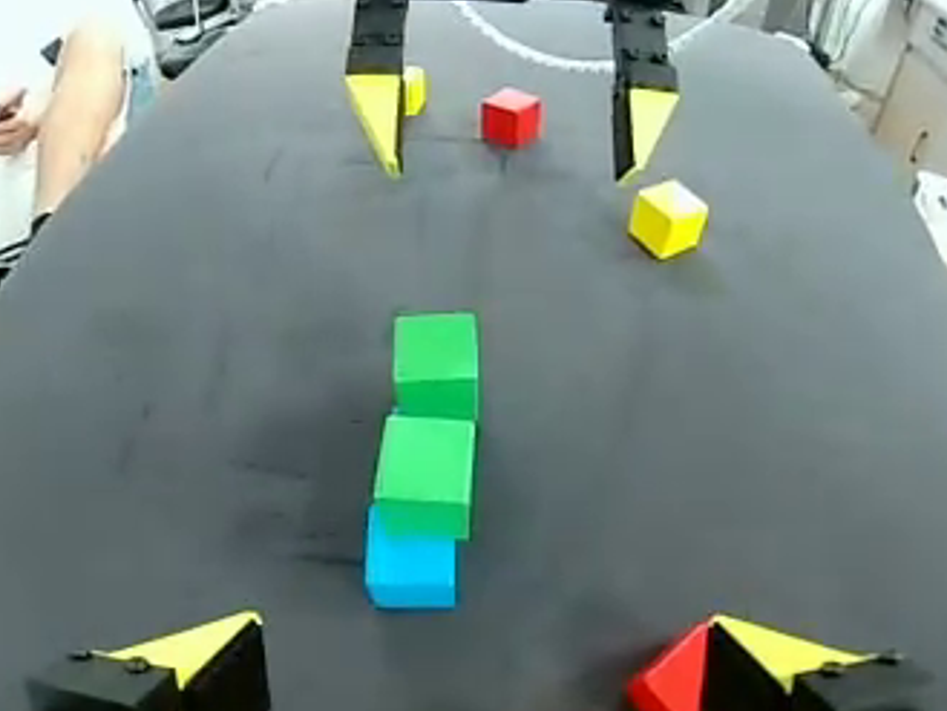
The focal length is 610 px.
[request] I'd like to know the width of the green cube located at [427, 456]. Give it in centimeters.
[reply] Looks like 3 centimeters.
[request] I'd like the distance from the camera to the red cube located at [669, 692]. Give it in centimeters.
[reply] Maybe 18 centimeters.
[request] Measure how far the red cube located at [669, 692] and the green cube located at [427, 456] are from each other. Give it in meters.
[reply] About 0.11 meters, straight-line.
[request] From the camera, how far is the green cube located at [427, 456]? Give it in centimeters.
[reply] I'd estimate 19 centimeters.
